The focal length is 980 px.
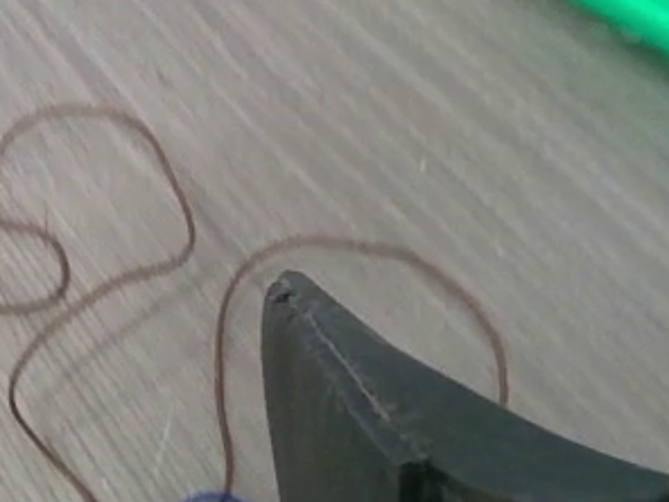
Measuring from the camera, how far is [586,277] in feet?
1.00

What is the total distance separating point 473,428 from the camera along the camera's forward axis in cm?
9.1

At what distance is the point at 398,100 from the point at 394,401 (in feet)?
0.79

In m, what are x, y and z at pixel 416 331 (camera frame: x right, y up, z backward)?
(0.022, -0.023, -0.301)

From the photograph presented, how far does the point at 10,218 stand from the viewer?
31.7 cm

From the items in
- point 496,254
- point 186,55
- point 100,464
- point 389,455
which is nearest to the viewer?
point 389,455

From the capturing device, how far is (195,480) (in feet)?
0.94

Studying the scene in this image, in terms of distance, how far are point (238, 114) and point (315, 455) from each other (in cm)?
23.0

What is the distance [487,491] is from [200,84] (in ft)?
0.92

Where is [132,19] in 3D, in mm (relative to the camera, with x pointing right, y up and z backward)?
(-73, 84, -345)

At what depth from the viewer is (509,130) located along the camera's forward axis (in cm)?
32.4

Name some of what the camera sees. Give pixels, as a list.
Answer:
- brown cable [186, 211]

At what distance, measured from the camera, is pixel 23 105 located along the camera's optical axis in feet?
1.09

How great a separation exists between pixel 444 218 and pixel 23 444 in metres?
0.15

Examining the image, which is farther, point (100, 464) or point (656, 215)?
point (656, 215)

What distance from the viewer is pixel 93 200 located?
31.9 cm

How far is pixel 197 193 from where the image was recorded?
0.32m
